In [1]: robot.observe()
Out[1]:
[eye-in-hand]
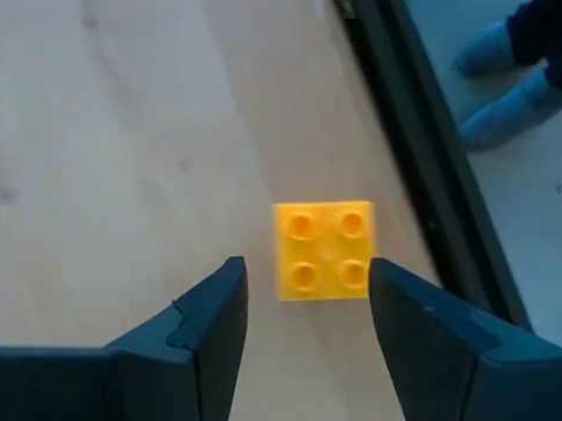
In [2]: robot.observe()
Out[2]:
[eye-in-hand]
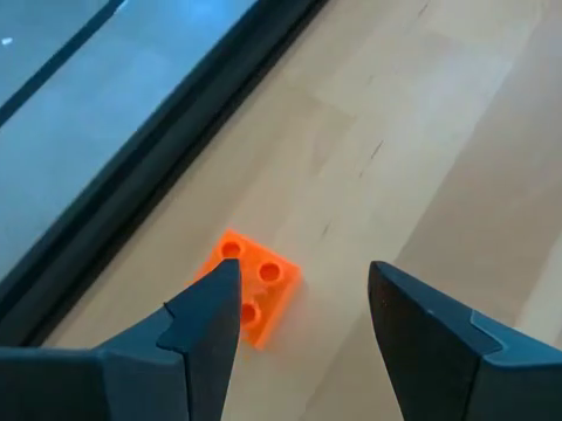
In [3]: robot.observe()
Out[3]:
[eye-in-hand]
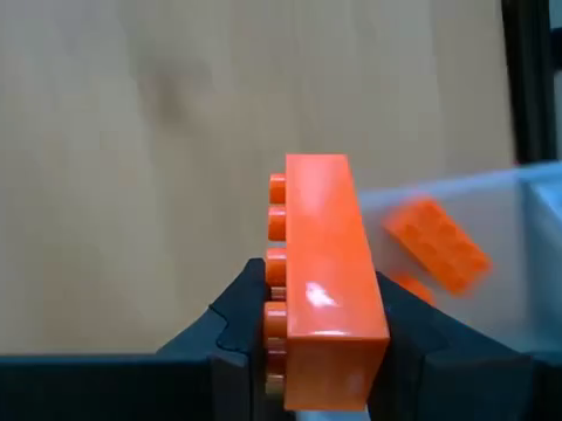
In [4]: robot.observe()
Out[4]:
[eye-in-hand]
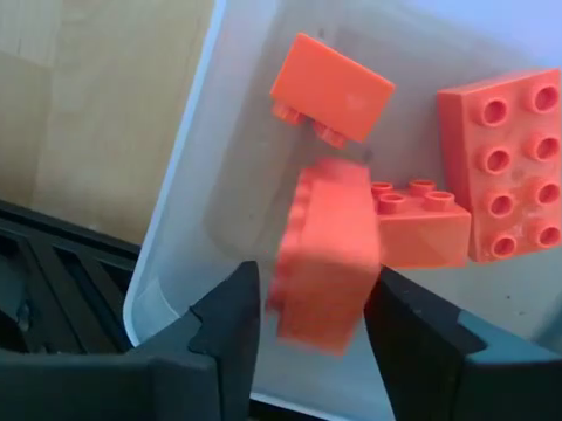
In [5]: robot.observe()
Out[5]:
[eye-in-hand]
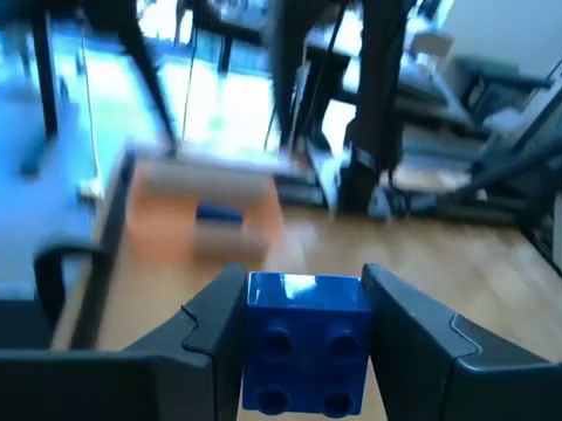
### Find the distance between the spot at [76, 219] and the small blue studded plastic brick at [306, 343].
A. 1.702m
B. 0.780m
A.

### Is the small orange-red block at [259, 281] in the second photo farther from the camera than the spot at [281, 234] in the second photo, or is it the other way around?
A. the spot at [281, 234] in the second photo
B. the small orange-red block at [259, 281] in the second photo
A.

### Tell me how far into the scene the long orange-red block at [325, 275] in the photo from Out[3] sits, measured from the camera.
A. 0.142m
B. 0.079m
B.

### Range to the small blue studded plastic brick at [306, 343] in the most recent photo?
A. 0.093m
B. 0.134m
A.

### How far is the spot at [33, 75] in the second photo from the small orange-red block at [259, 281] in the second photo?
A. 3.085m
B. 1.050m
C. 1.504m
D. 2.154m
C.

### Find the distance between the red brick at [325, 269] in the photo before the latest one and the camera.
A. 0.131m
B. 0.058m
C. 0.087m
C.

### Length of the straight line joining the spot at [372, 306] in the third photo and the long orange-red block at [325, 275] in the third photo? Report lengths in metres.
0.011m

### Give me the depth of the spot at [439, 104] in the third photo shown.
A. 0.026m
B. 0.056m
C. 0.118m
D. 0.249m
D.

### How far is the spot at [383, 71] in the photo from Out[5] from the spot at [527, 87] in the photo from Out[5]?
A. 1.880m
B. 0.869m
A.

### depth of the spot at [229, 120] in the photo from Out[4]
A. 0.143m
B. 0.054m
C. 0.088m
A.

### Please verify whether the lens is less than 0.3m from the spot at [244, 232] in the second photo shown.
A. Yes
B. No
A.

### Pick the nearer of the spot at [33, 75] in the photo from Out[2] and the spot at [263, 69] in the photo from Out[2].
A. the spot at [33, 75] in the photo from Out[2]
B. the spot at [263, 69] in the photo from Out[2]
B.

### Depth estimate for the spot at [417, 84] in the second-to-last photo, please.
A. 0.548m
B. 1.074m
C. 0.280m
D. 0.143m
D.

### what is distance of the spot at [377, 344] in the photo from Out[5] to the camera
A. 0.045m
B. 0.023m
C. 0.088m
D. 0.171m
C.

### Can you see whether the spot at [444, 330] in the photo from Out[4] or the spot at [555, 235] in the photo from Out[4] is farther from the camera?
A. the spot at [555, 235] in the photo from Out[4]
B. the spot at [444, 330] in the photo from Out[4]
A.

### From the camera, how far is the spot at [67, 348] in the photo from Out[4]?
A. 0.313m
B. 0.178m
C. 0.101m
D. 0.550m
C.

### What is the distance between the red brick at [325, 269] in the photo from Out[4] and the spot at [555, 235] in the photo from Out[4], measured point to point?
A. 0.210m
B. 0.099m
B.

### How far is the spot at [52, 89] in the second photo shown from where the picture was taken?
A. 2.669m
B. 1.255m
B.

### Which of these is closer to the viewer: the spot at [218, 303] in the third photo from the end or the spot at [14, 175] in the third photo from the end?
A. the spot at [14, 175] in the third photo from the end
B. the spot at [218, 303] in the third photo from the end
B.

